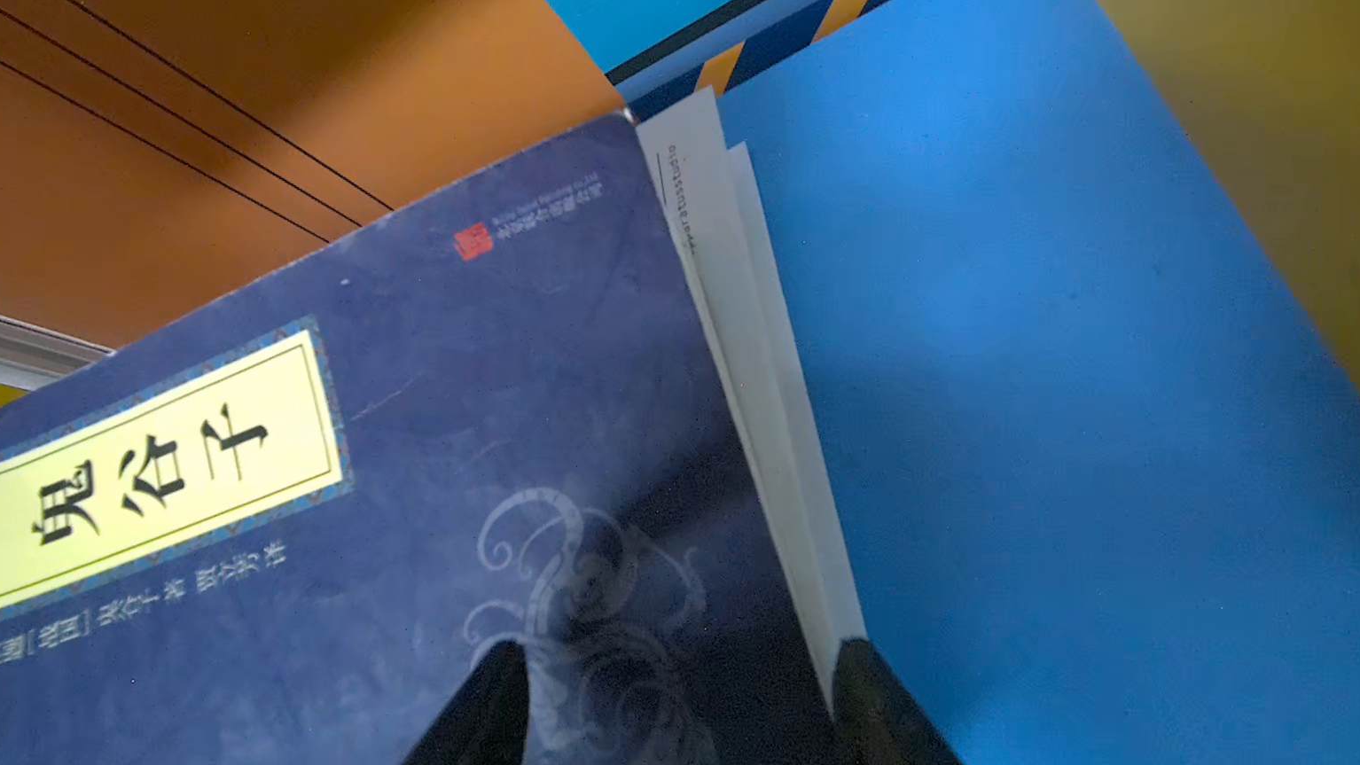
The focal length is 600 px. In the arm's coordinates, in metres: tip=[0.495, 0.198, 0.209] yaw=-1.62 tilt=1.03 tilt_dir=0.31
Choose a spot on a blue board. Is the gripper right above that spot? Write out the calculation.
Blue board: at (1179, 610)
Where the gripper would land: (675, 672)
Error right in the picture ≈ 0.073 m
Error up in the picture ≈ 0.009 m
Picture right, in the arm's axes = (cos(yaw), sin(yaw)) = (cos(-1.62), sin(-1.62)) = (-0.049, -0.999)
Picture up, in the arm's axes = (-sin(yaw), cos(yaw)) = (0.999, -0.049)
Move = error right × picture right + error up × picture up = 0.073 × (-0.049, -0.999) + 0.009 × (0.999, -0.049) = (0.005, -0.073) m
Goal = tip + move = (0.495, 0.198) + (0.005, -0.073) = (0.500, 0.125) m
Length of the move = √(0.005² + (-0.073)²) = 0.073 m
Lined up (within 0.02 m)? 0.073 ≥ 0.02, so no
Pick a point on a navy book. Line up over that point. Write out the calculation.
Navy book: at (417, 459)
Where the gripper would land: (675, 672)
Error right in the picture ≈ -0.046 m
Error up in the picture ≈ 0.035 m
Picture right, in the arm's axes = (cos(yaw), sin(yaw)) = (cos(-1.62), sin(-1.62)) = (-0.049, -0.999)
Picture up, in the arm's axes = (-sin(yaw), cos(yaw)) = (0.999, -0.049)
Move = error right × picture right + error up × picture up = -0.046 × (-0.049, -0.999) + 0.035 × (0.999, -0.049) = (0.037, 0.044) m
Goal = tip + move = (0.495, 0.198) + (0.037, 0.044) = (0.532, 0.242) m
Length of the move = √(0.037² + 0.044²) = 0.057 m
Lined up before the move (within 0.02 m)? 0.057 ≥ 0.02, so no
